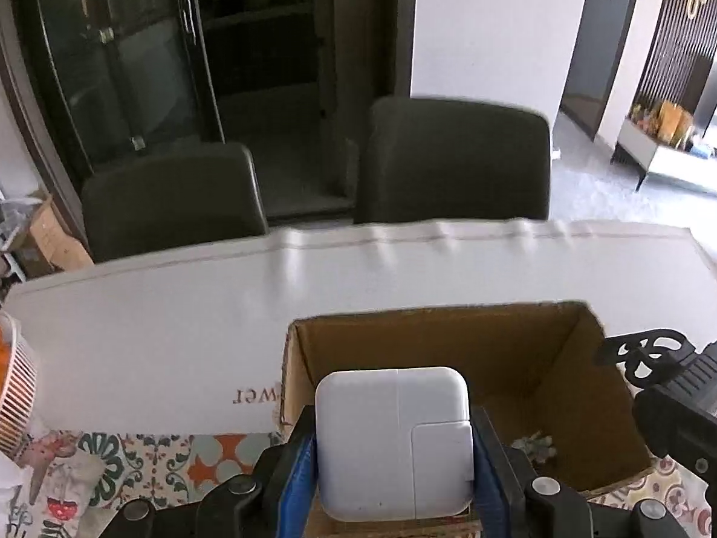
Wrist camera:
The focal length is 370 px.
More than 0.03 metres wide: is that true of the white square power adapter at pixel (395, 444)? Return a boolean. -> True
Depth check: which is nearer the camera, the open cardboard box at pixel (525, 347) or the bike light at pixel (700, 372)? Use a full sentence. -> Weighing the open cardboard box at pixel (525, 347) against the bike light at pixel (700, 372) for camera distance, the nearer is the bike light.
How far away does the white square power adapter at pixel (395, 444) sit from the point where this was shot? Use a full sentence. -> The white square power adapter at pixel (395, 444) sits 0.097 metres from the camera.
